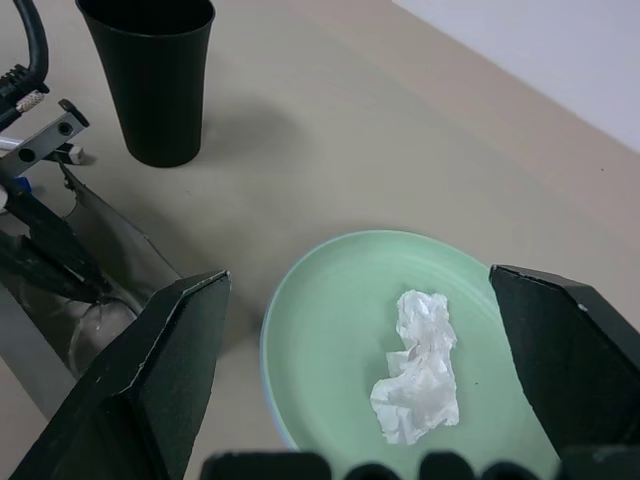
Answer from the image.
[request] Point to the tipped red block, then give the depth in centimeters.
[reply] I can't tell, because I don't see any tipped red block.
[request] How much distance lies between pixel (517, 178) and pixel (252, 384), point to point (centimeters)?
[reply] Roughly 35.1 centimeters.
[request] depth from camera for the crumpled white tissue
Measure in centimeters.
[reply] Roughly 24.3 centimeters.
